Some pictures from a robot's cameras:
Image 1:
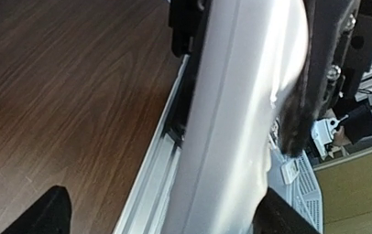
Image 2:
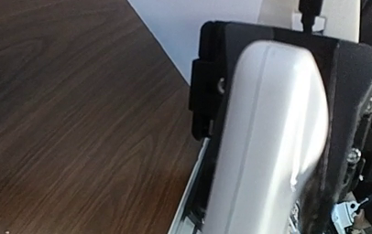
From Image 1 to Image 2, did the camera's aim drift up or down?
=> Up
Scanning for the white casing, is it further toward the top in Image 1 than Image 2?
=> Yes
